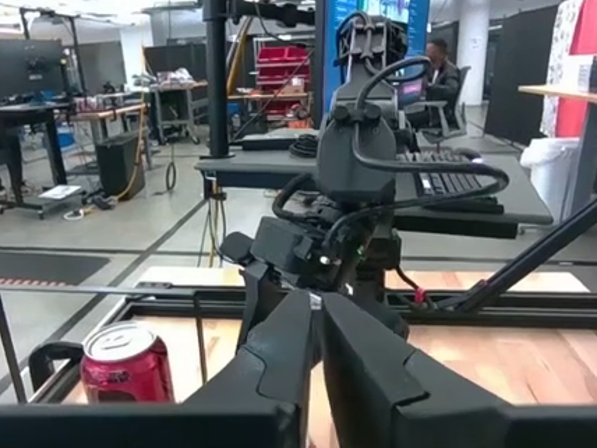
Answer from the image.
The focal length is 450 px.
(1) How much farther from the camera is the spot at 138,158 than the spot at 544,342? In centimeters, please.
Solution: 378.2cm
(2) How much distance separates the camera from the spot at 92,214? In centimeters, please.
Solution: 380.1cm
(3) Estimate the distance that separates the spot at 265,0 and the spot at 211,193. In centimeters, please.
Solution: 48.1cm
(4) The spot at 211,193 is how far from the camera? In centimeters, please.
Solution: 116.8cm
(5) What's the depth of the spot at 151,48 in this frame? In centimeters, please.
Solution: 523.3cm
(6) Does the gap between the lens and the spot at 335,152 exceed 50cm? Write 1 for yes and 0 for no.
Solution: 0
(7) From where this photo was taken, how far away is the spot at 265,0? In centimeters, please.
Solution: 106.2cm
